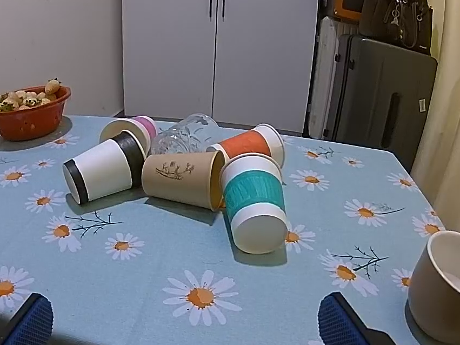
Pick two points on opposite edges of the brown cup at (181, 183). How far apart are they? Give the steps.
True size ≈ 5.5 cm
Edges: (180, 202), (183, 153)
Size in pixels = √((183 − 180)² + (202 − 153)²) = 49 px
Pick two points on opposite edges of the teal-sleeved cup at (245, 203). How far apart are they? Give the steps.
True size ≈ 5.8 cm
Edges: (225, 206), (283, 200)
Size in pixels = √((283 − 225)² + (206 − 200)²) = 58 px
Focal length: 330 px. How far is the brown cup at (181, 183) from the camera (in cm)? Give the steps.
Distance from the camera = focal length × true size ÷ size in pixels = 330 × 5.5 ÷ 49 = 37.0 cm
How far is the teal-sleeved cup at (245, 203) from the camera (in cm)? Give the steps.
Distance from the camera = focal length × true size ÷ size in pixels = 330 × 5.8 ÷ 58 = 33.0 cm
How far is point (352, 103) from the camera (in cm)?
108.8
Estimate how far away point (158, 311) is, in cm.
26.6
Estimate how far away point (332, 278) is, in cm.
29.6
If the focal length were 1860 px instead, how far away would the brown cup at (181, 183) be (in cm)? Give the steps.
Distance from the camera = focal length × true size ÷ size in pixels = 1860 × 5.5 ÷ 49 = 208.8 cm
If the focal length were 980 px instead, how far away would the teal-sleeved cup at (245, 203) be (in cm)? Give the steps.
Distance from the camera = focal length × true size ÷ size in pixels = 980 × 5.8 ÷ 58 = 98.0 cm
